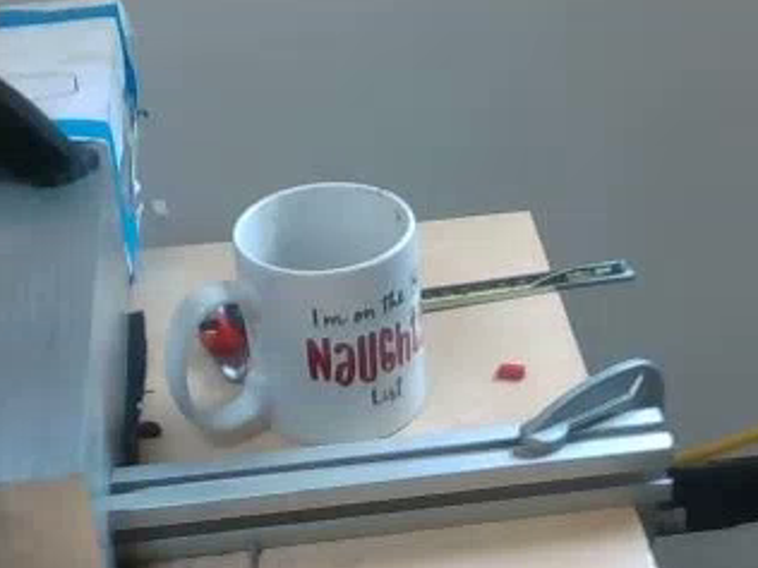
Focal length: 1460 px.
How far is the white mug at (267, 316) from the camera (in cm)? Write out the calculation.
Physical size: about 10.9 cm
Edges: (171, 322), (417, 307)
Apparent size = sqrt((417 - 171)^2 + (322 - 307)^2) = 246 px
Depth = focal length * physical size / apparent size = 1460 * 10.9 / 246 = 64.7 cm
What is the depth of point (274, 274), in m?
0.618
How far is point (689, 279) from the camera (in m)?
1.401
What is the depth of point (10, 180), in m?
0.735
